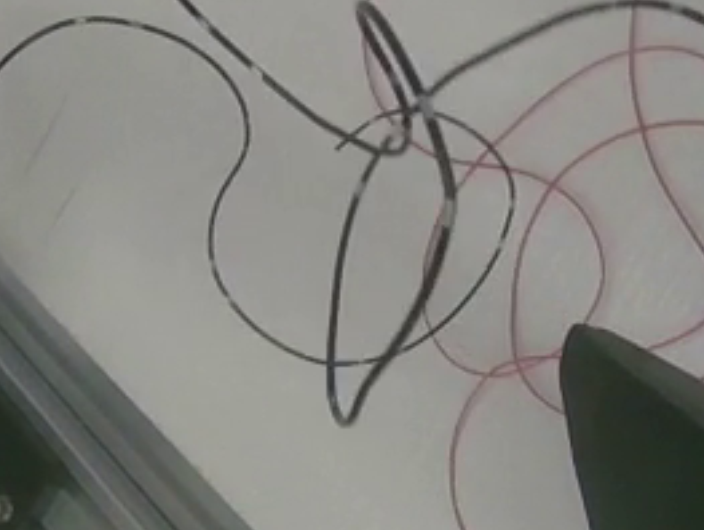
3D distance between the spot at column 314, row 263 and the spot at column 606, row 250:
12.6 centimeters.
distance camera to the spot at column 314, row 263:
45.0 centimeters.
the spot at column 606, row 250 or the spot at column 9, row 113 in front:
The spot at column 606, row 250.
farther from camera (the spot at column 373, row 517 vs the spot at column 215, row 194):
The spot at column 215, row 194.
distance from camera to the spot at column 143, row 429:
48.2 centimeters.
